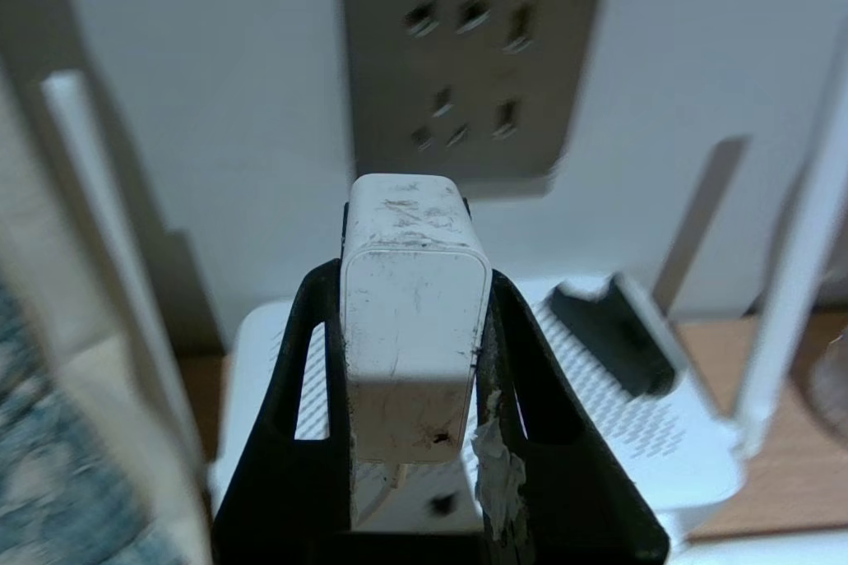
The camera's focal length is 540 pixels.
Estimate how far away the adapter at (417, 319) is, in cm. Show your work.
Actual span ≈ 3.0 cm
Edges: (340, 317), (483, 322)
Span in the image = sqrt((483 - 340)^2 + (322 - 317)^2) = 143 px
Distance = focal length * actual span / span in the image = 540 * 3.0 / 143 = 11.3 cm
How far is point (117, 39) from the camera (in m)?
0.19
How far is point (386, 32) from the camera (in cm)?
19.1
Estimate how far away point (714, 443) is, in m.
0.21
